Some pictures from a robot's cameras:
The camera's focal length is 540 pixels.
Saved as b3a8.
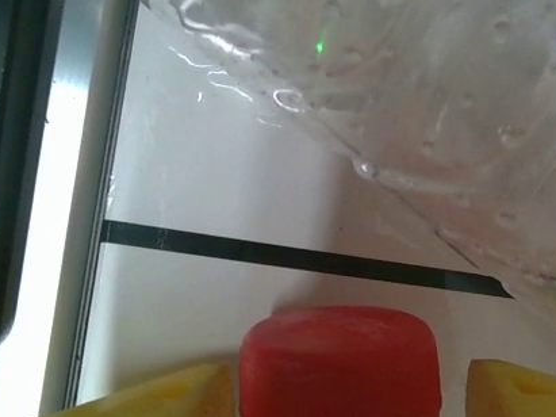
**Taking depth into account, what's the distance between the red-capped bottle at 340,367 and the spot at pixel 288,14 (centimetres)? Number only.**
5.2

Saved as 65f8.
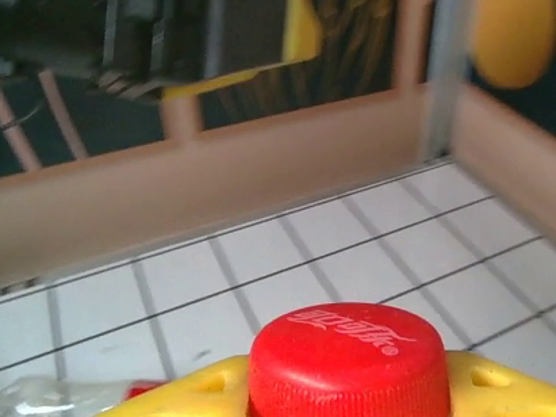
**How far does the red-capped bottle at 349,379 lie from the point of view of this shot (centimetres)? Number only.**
6.8

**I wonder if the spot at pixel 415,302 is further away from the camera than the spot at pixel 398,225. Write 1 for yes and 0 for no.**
0

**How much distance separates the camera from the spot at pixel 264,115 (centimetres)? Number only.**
75.5

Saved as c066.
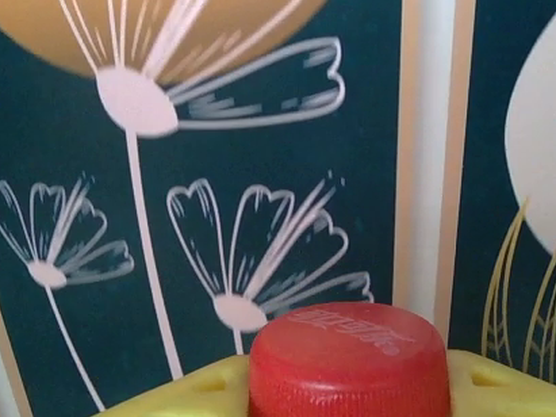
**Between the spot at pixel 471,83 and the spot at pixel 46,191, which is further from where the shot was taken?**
spot at pixel 46,191

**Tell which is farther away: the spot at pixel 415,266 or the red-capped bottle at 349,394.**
spot at pixel 415,266

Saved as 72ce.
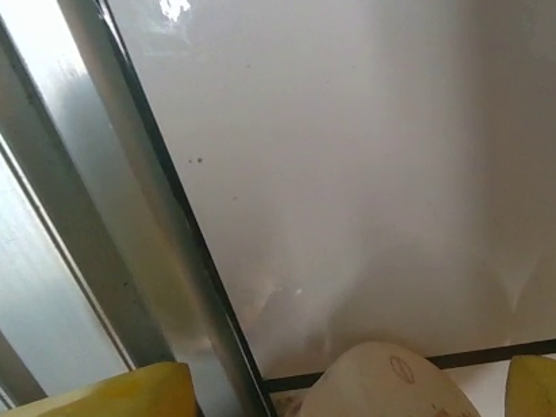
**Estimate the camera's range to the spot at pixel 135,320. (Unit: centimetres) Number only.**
10.1

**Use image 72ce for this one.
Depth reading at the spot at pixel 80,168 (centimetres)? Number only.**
8.4

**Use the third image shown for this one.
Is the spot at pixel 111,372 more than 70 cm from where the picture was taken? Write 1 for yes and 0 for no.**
0

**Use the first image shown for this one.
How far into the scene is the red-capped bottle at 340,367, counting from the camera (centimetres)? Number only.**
7.4

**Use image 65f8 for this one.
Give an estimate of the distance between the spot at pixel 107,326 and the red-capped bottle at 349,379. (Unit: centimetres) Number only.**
60.0

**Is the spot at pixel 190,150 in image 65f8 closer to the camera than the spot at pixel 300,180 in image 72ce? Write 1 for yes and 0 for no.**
0

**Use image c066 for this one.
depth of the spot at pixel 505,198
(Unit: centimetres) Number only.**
34.2

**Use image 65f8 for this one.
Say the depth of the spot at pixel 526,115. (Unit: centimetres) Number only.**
70.7

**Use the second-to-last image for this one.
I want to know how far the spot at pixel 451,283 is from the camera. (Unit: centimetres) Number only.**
37.5

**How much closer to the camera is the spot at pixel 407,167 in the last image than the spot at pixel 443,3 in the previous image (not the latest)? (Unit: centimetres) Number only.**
22.0

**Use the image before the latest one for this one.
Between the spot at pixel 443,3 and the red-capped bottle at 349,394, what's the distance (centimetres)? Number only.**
28.0

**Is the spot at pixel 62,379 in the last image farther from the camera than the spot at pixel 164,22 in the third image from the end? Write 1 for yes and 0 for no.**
0

